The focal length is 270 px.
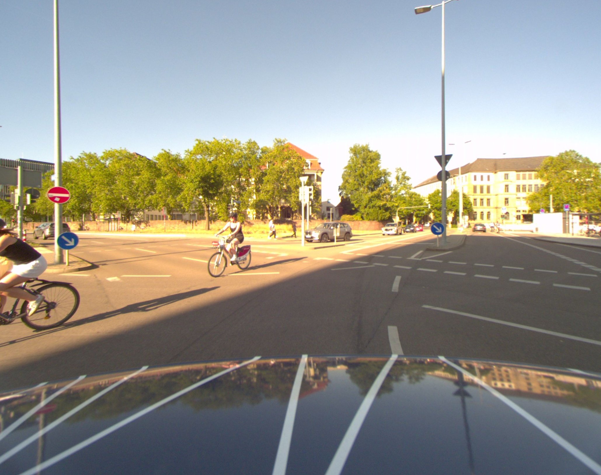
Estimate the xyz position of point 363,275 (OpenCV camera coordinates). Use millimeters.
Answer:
(1852, 1087, 7753)

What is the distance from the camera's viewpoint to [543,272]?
7.65 meters

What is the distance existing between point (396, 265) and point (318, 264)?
2.67 m

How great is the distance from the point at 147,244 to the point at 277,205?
39.5 meters

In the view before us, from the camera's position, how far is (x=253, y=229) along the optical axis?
119 ft

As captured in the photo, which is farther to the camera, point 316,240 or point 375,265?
point 316,240

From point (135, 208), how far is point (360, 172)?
58.0 metres

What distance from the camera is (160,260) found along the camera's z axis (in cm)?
1139

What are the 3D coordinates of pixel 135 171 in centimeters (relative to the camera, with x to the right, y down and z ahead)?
(-3279, -1320, 5285)

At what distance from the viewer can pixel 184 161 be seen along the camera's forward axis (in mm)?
55969

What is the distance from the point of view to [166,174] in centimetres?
5598

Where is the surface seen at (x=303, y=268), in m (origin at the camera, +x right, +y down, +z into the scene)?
(0.09, 0.99, 8.65)

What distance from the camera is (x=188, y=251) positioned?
576 inches

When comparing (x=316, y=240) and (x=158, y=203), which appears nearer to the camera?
(x=316, y=240)

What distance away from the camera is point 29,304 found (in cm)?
369

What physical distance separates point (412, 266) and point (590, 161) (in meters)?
90.8

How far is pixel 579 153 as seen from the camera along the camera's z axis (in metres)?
66.9

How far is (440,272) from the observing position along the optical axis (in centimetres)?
790

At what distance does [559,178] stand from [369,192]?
178 ft

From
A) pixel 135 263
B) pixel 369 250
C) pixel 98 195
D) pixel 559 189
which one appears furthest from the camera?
pixel 559 189

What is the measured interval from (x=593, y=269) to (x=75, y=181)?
246 feet

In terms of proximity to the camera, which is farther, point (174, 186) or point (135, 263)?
point (174, 186)

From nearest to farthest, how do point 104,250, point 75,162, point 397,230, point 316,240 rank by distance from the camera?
1. point 104,250
2. point 316,240
3. point 397,230
4. point 75,162
